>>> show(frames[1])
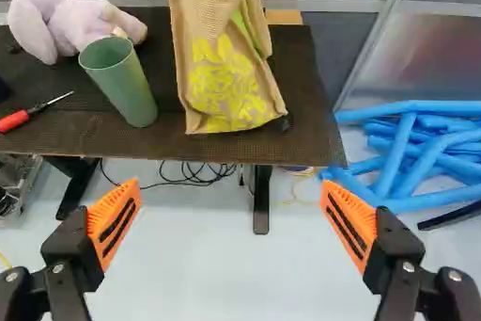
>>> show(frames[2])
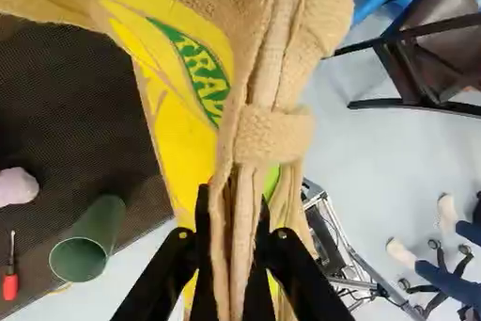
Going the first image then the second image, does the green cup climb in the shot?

No.

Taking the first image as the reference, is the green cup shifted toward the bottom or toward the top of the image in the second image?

Toward the bottom.

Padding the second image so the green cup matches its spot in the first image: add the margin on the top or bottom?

Bottom.

